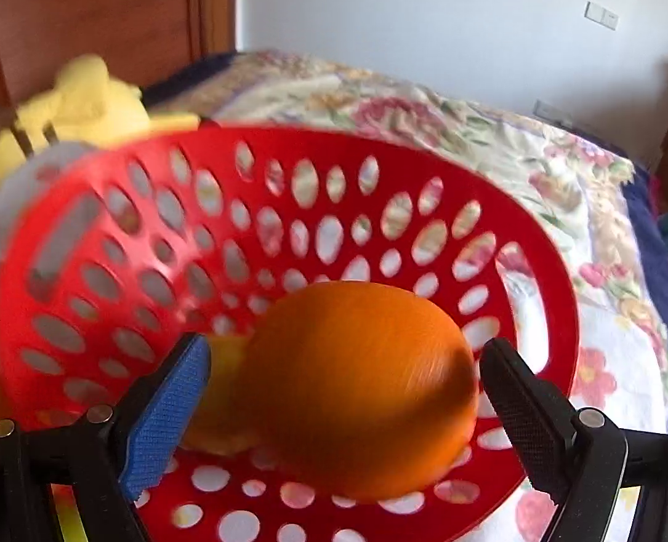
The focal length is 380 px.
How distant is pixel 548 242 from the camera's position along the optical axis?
14.9 cm

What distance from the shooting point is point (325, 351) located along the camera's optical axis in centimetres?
10.3

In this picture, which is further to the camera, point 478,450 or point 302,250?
point 302,250

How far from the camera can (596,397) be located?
20.8 centimetres

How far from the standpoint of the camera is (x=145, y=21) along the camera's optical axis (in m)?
0.79

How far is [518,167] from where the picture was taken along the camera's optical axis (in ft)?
2.90

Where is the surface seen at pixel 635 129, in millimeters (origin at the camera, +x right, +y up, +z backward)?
(1571, 690, -1407)

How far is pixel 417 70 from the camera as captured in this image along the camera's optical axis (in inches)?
68.55

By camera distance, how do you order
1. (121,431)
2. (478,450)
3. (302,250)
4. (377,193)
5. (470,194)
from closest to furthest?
(121,431)
(478,450)
(470,194)
(377,193)
(302,250)

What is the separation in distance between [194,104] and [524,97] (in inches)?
62.47

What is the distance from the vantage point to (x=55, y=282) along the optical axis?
0.15 meters

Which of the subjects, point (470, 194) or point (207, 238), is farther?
point (207, 238)

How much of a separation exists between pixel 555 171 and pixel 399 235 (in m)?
0.90

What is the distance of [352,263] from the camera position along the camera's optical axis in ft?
0.80

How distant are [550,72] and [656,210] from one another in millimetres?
991

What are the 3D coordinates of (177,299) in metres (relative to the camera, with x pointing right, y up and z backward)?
(-0.096, -0.019, -0.219)

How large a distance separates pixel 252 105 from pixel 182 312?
85.0cm

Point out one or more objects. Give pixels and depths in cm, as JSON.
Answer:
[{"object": "basket", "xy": [121, 219], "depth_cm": 19.0}]
